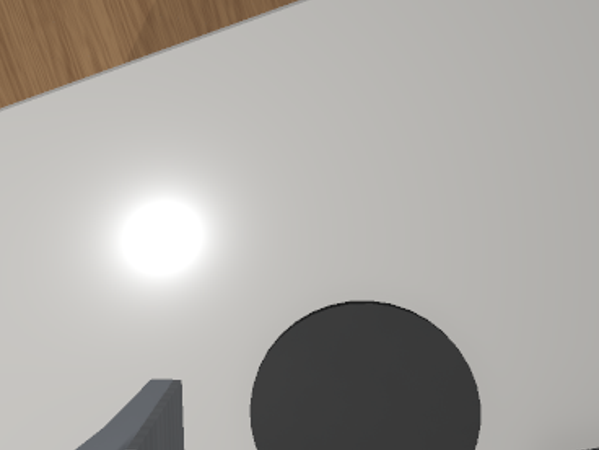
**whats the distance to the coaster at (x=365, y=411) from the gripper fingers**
8.8 centimeters.

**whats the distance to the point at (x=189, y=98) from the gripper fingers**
14.3 centimeters.

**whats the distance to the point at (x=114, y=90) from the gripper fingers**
16.4 centimeters.

